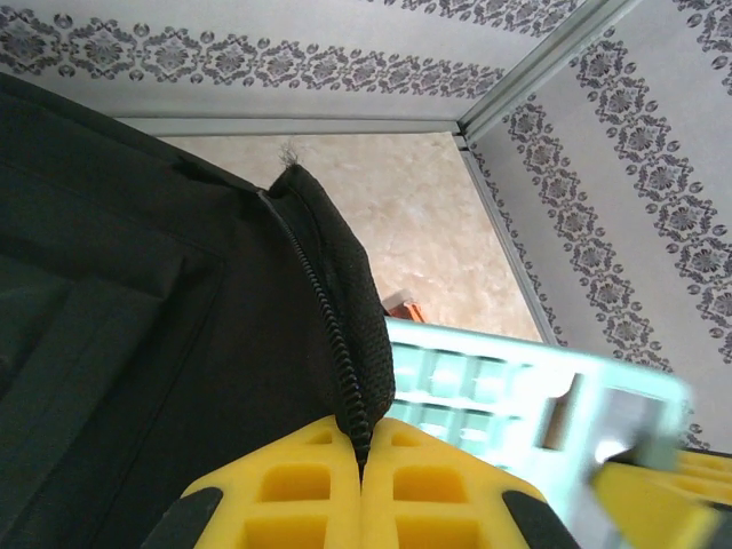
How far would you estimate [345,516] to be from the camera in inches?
2.27

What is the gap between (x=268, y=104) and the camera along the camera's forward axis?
1.839 ft

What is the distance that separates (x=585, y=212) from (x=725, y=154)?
0.18m

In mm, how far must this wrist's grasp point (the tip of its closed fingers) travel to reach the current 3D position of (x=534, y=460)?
116

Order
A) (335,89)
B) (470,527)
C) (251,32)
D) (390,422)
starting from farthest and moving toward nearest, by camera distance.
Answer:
(335,89), (251,32), (390,422), (470,527)

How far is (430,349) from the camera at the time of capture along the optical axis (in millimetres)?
167

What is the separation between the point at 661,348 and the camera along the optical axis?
0.62 meters

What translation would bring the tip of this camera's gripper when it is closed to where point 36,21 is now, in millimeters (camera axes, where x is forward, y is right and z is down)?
(265, -260, -241)

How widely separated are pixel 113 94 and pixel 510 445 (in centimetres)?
48.9

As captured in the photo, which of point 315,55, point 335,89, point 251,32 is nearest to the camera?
point 251,32

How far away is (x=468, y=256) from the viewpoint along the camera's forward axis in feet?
2.14

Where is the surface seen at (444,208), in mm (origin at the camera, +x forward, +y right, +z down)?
(662, 126, -102)

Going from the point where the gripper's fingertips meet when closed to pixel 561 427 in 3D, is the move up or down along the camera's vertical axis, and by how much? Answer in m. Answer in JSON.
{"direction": "down", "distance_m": 0.025}

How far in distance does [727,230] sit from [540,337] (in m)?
0.26

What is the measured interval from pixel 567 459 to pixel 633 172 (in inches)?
22.34

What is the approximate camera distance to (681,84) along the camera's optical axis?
0.55 metres

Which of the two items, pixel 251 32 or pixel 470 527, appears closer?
pixel 470 527

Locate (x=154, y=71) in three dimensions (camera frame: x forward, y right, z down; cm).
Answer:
(44.9, -20.5, -20.8)

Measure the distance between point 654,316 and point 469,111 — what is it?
1.417ft

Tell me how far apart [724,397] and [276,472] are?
0.71 metres

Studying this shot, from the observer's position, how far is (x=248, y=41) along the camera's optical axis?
45.8 centimetres

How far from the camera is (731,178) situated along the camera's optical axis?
52.9 cm

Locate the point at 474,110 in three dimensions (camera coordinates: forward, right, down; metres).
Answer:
(0.764, 0.197, -0.286)

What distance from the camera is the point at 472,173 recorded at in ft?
2.47

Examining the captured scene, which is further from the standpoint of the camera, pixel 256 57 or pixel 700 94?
pixel 700 94

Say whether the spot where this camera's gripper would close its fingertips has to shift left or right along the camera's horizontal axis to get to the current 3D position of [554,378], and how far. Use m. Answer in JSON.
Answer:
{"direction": "right", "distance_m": 0.075}
